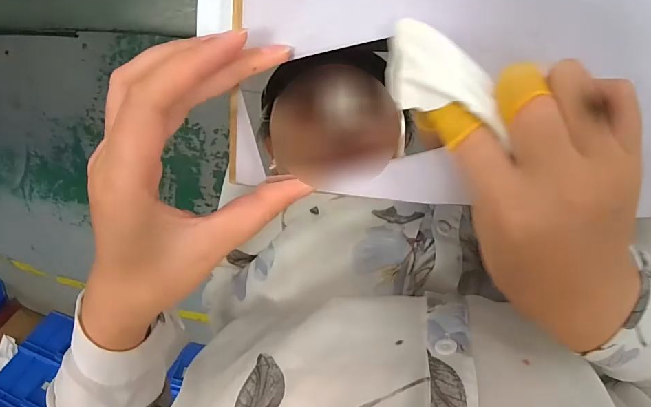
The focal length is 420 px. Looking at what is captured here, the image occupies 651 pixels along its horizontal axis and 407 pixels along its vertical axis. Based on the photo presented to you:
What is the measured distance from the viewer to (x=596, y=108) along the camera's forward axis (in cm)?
13.2

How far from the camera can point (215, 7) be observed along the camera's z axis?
7.04 inches

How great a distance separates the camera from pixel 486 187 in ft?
0.50

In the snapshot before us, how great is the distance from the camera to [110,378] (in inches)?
8.47

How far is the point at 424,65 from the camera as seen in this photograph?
0.16 meters

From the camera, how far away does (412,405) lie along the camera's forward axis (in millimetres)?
196

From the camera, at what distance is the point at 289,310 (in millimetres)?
308

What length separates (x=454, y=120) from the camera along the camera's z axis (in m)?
0.16

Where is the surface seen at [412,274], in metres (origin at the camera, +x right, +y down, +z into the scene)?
(0.063, 0.052, 0.299)

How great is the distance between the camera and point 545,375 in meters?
0.19
